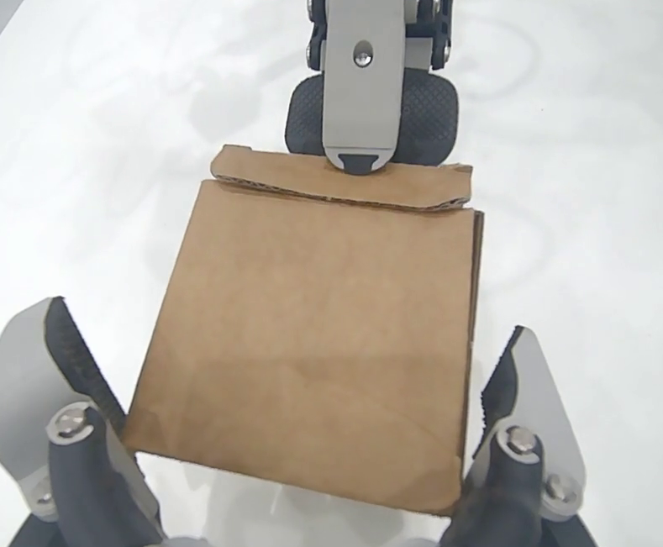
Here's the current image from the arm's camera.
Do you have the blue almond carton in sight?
No
Find a carton. Give the pixel, then the depth in m.
column 313, row 264, 0.109 metres
